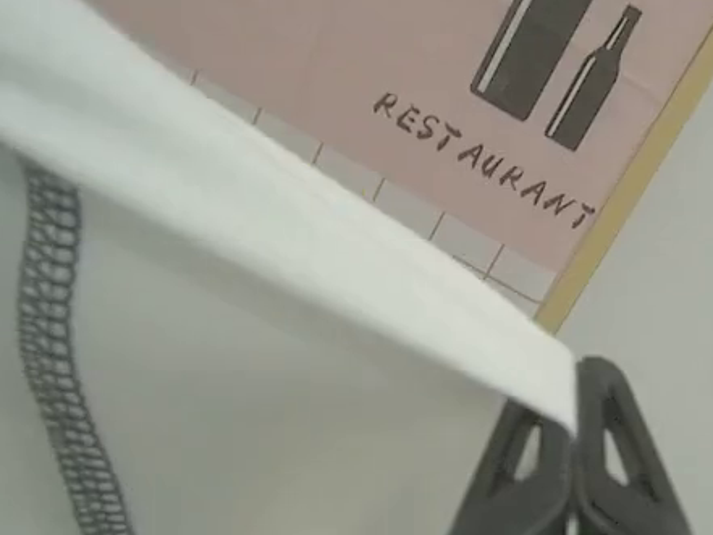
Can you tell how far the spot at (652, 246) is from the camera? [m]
0.709m

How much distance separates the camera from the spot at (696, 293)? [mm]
714mm

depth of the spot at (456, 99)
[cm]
56.2cm

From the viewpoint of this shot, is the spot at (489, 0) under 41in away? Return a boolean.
true

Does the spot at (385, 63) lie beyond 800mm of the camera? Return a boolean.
false

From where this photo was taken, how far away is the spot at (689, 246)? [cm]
70.1cm

